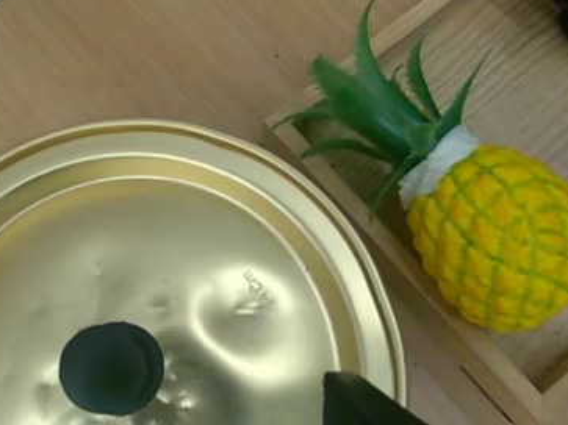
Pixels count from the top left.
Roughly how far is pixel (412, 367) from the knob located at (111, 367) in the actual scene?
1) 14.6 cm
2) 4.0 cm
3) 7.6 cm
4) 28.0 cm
1
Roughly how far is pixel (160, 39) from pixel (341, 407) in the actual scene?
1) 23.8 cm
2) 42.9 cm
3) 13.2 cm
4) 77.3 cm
1
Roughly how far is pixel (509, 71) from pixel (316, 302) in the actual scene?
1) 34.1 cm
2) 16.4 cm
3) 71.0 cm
2
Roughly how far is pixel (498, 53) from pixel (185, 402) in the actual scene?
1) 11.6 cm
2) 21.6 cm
2
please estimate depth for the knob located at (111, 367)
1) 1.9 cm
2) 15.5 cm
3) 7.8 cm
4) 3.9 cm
2
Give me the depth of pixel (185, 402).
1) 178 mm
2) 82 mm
1
